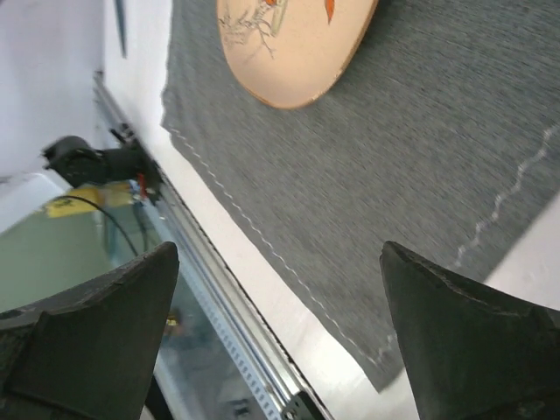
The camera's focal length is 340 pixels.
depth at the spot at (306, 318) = 0.372 meters
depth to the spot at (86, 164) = 0.577 meters
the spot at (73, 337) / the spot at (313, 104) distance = 0.273 meters
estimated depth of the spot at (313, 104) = 0.307 meters
